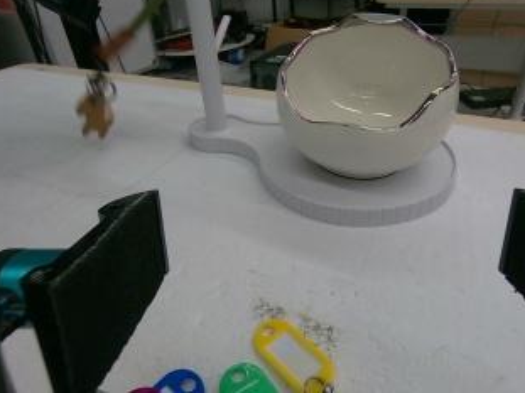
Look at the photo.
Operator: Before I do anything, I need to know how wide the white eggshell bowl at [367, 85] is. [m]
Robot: 0.130 metres.
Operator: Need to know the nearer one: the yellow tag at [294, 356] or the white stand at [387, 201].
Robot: The yellow tag.
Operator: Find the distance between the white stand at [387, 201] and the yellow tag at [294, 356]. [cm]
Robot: 13.0 centimetres.
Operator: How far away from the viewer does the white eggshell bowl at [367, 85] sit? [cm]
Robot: 32.6 centimetres.
